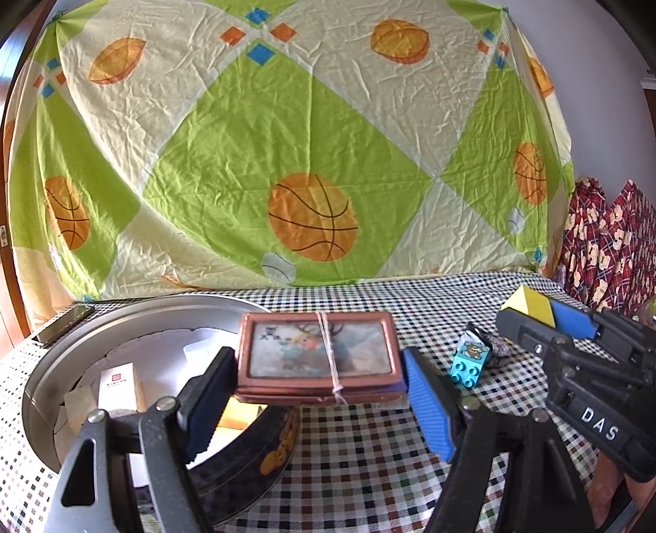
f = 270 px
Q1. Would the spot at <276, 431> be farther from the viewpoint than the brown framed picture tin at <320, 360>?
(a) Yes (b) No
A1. (a)

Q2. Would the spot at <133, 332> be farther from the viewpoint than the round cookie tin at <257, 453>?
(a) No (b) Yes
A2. (b)

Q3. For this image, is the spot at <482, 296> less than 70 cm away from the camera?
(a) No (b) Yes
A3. (b)

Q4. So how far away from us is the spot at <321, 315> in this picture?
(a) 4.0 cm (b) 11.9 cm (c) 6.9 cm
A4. (b)

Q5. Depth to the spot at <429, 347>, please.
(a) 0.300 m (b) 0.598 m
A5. (a)

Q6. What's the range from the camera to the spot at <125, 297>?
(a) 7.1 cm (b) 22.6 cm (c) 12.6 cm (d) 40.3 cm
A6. (d)

